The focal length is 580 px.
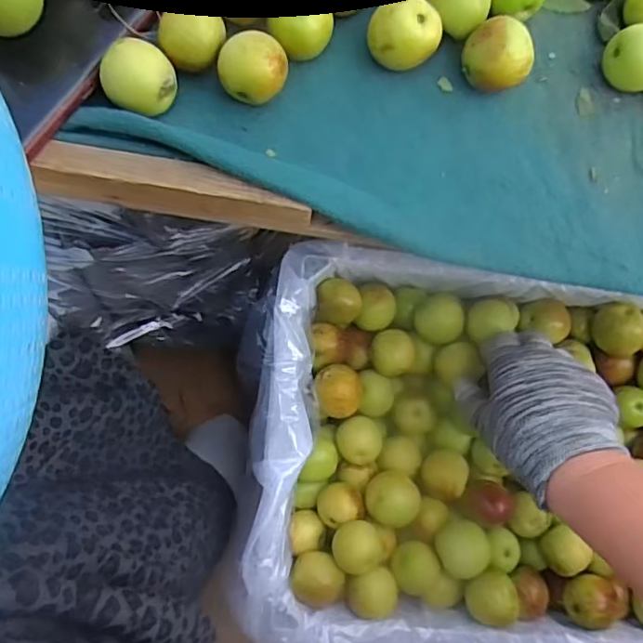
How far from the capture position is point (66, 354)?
40.7 centimetres

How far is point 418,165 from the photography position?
320 millimetres

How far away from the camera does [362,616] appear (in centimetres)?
40.8

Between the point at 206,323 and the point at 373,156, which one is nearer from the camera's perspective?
the point at 373,156

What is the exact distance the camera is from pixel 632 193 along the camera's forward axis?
1.063ft

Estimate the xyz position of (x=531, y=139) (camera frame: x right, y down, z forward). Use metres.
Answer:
(0.118, -0.102, 0.327)

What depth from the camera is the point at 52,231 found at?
1.274 feet

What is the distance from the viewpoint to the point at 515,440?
1.166 ft

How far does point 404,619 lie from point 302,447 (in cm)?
14.3

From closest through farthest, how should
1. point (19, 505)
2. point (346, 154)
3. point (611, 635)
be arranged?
1. point (19, 505)
2. point (346, 154)
3. point (611, 635)

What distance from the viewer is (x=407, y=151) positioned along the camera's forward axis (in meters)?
0.321

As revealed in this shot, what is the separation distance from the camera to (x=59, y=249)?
394 mm

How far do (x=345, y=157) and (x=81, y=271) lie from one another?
0.209 m

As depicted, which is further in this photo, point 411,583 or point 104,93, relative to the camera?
point 411,583

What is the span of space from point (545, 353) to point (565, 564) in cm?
17.3

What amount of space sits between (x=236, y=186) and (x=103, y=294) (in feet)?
0.569

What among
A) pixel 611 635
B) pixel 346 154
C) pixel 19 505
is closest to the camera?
pixel 19 505

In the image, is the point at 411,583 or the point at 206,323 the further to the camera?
the point at 206,323

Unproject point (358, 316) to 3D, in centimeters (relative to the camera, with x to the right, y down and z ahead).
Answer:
(2.9, -0.4, 45.5)

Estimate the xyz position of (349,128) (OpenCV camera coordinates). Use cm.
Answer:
(1.6, -10.6, 32.0)

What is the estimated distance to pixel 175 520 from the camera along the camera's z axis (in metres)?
0.366

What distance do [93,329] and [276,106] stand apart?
21.9 centimetres

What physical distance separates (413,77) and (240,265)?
199 millimetres
